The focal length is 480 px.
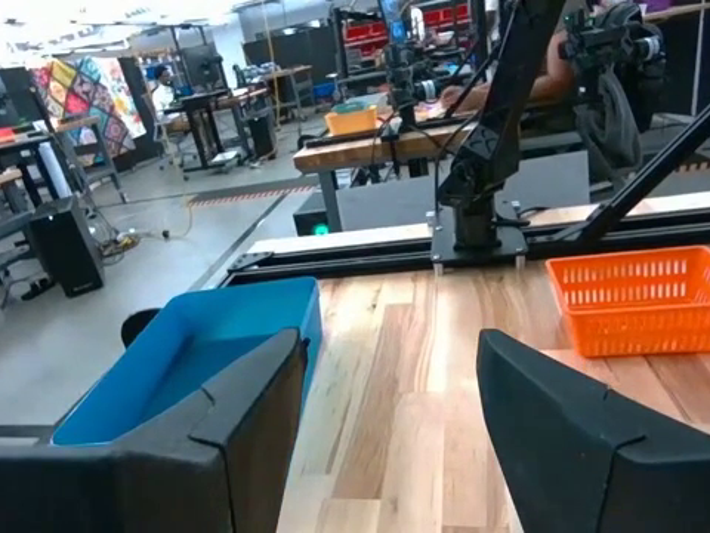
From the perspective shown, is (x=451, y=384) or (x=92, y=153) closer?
(x=451, y=384)

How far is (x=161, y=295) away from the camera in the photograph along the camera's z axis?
2.943 metres

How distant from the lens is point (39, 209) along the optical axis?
10.784 feet

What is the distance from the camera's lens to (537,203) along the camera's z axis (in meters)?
1.612

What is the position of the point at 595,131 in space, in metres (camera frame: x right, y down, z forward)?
(0.808, -0.454, 1.609)

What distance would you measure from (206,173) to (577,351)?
18.592ft

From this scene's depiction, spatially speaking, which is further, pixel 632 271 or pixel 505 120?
pixel 505 120

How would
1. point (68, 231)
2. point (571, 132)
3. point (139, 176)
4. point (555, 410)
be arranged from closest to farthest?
1. point (555, 410)
2. point (571, 132)
3. point (68, 231)
4. point (139, 176)

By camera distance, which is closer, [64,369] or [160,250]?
[64,369]

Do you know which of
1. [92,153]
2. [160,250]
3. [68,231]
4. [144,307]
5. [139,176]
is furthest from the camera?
[139,176]

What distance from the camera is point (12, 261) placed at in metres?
3.532

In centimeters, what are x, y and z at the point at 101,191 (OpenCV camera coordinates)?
(-295.9, -87.0, 555.2)

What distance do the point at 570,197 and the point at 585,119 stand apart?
272mm

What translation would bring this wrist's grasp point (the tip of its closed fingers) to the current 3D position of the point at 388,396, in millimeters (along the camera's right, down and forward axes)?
(22, 102, 340)

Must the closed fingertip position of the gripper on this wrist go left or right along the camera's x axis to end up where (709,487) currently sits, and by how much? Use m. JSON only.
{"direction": "right", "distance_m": 0.025}

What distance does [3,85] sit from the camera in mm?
3620

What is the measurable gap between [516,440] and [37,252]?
3767 millimetres

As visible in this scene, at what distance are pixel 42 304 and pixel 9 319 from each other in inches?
8.01

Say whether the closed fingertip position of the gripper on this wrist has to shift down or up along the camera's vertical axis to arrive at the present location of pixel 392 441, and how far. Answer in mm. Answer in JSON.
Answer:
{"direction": "down", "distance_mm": 125}

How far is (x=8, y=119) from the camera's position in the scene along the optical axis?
3.666m

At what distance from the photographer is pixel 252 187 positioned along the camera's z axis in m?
4.842

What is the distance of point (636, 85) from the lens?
1613 mm

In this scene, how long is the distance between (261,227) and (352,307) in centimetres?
323.3

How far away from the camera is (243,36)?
5.150 metres

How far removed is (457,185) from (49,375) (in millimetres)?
2441

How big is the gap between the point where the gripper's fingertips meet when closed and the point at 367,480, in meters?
0.292

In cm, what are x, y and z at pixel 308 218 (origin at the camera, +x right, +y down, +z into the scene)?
(-21.2, -21.8, 218.3)
